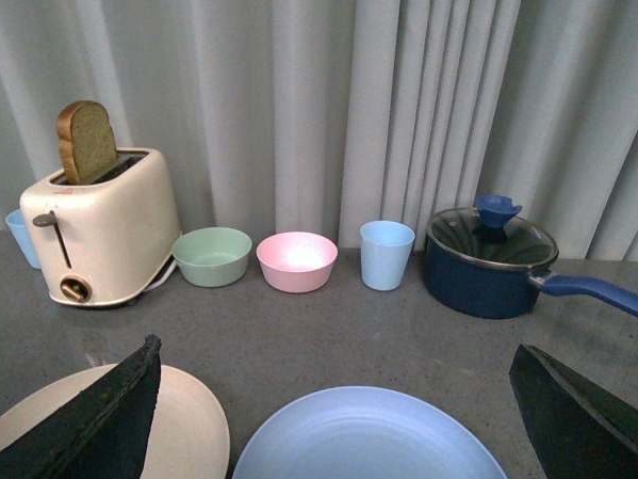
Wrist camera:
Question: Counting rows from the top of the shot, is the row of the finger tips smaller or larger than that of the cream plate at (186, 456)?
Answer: Smaller.

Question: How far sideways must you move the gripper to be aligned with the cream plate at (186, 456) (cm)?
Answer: Left 10.7 centimeters.

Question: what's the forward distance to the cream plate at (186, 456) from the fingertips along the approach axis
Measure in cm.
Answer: 16.2 centimeters.

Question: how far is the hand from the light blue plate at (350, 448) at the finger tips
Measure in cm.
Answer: 32.7 centimeters.

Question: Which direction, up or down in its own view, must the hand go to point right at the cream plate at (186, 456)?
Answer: Down.

